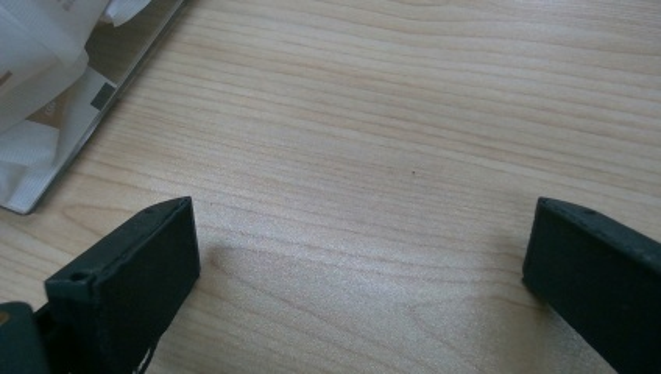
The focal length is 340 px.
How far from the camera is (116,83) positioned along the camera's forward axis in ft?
0.40

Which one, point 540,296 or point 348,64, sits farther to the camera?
point 348,64

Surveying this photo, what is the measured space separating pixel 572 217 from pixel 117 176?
0.13 meters

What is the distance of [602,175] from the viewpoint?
106 mm

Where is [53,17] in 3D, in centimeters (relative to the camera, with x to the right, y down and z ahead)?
(-7.8, -4.8, 9.5)

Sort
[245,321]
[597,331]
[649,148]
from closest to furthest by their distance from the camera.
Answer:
[597,331] → [245,321] → [649,148]

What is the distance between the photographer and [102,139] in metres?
0.12

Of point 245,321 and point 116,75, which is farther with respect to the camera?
point 116,75

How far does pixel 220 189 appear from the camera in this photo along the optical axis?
4.18 inches

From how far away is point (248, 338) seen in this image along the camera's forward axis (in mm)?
87

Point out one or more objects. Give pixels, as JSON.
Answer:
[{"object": "clear plastic box", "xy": [133, 74]}]

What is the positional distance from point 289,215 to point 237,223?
0.01 m

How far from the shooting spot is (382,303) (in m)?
0.09

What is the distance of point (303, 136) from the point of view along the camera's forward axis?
0.11 m

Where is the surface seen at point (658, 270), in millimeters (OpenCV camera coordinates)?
(53, 13, 54)

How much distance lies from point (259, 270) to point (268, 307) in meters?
0.01

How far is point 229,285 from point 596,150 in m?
0.12

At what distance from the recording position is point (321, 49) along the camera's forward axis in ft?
0.43
